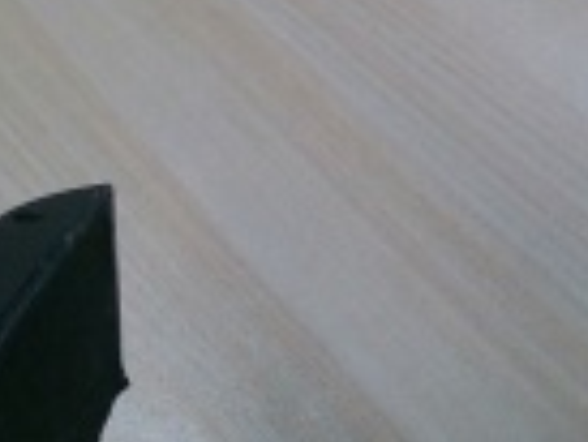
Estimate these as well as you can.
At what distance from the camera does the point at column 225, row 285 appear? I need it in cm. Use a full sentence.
The camera sees the point at column 225, row 285 at a depth of 15.4 centimetres.

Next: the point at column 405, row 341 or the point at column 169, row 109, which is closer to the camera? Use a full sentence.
When the point at column 405, row 341 and the point at column 169, row 109 are compared by distance to the camera, the closer is the point at column 405, row 341.

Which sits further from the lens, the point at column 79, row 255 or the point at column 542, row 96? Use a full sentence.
Between the point at column 542, row 96 and the point at column 79, row 255, the object deeper in the scene is the point at column 542, row 96.

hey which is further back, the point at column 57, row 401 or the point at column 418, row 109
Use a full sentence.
In this photo, of the point at column 57, row 401 and the point at column 418, row 109, the more distant one is the point at column 418, row 109.

